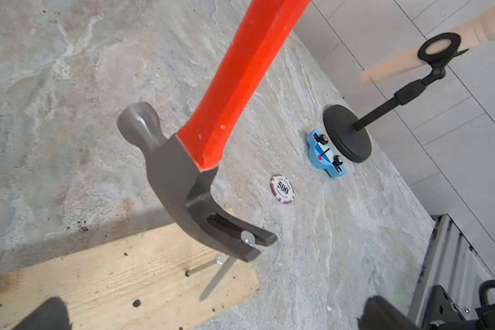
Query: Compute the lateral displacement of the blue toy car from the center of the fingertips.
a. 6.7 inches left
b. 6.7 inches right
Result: b. 6.7 inches right
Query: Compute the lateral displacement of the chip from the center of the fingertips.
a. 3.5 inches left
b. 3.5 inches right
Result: b. 3.5 inches right
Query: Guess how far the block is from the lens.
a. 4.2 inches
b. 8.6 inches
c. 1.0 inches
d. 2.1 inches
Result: b. 8.6 inches
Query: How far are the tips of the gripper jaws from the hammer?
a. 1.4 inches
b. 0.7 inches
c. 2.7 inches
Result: c. 2.7 inches
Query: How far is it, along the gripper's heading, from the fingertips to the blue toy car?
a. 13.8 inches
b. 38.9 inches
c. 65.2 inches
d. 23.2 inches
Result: a. 13.8 inches
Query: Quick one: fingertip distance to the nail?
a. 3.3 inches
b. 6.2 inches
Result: b. 6.2 inches
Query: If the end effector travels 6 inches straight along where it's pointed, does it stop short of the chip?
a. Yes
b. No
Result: a. Yes
